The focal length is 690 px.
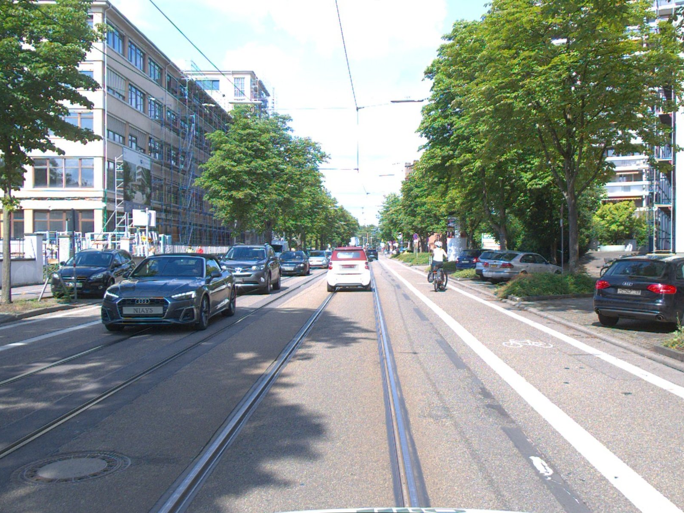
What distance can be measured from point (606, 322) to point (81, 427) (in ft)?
36.7

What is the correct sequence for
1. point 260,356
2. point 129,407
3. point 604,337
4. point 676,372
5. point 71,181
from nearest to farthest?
point 129,407
point 676,372
point 260,356
point 604,337
point 71,181

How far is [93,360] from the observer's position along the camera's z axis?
9.86 meters

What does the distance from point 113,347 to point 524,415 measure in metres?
7.06

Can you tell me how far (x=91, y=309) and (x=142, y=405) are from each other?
12844mm

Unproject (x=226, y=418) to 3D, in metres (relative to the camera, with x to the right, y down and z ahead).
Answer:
(-1.06, 1.42, 6.41)

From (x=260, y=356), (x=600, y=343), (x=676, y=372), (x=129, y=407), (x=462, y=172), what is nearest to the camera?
(x=129, y=407)

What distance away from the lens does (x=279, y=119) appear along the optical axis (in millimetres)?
62969

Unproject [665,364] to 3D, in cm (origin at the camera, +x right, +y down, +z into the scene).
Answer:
(452, 143, 945)

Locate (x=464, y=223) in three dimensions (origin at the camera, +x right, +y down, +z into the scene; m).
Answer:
(9.19, -2.34, 51.31)

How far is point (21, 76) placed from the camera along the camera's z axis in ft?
55.7

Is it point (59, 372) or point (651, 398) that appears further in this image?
point (59, 372)

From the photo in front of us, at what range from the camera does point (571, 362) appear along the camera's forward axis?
374 inches

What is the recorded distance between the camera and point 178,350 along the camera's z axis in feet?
34.8

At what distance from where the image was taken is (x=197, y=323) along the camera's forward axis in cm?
1305

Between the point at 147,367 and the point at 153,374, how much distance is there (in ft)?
1.63

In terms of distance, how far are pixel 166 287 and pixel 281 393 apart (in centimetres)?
612

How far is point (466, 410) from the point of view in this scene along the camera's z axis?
6.66 meters

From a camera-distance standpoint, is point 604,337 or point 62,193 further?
point 62,193

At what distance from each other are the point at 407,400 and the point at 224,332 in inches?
262

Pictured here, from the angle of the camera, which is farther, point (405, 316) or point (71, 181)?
point (71, 181)

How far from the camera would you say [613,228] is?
189ft

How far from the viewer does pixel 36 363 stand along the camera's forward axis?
9619 mm
